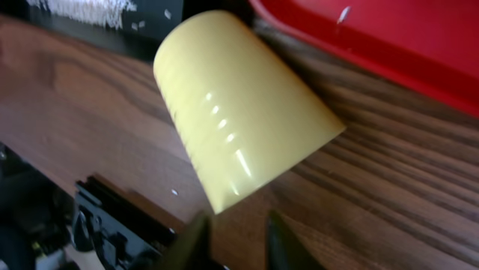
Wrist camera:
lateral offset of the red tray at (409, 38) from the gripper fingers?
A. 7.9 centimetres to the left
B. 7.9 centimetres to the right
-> B.
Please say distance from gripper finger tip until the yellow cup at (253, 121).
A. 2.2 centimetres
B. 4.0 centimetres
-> B.
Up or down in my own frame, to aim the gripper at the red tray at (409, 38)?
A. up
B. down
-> A.
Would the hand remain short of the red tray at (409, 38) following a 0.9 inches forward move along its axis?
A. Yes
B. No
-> A.
